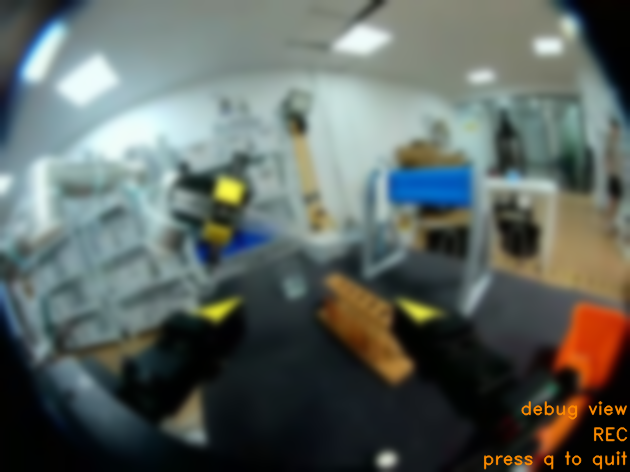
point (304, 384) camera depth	0.27 m
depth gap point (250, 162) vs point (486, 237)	1.74 m
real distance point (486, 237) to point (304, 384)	0.43 m
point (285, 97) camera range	2.30 m
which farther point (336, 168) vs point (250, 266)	point (336, 168)
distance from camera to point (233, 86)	1.97 m
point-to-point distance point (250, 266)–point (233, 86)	2.21 m
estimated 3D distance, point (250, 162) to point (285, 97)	1.08 m
